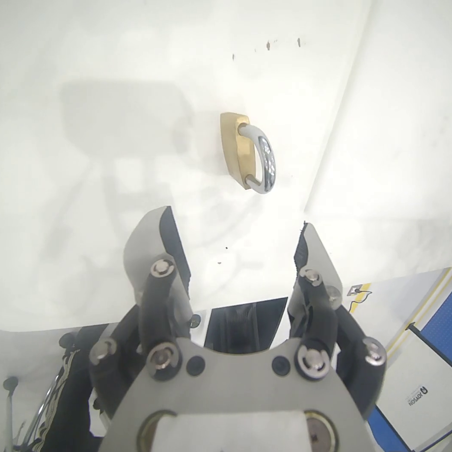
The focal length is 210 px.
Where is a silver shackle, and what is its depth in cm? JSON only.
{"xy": [265, 159], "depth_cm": 10.1}
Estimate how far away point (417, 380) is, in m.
2.678
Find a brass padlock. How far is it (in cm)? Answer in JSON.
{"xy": [238, 150], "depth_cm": 12.8}
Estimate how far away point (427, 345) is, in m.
2.617
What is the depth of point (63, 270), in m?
0.156
